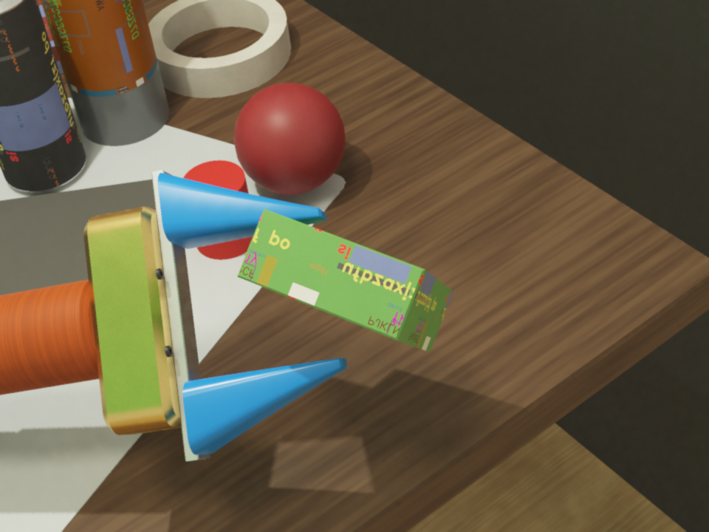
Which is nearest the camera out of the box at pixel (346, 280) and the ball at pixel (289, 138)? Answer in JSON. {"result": "box"}
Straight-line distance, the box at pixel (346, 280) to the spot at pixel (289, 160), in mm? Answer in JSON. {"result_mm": 224}
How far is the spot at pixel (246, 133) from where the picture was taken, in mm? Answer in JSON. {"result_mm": 678}
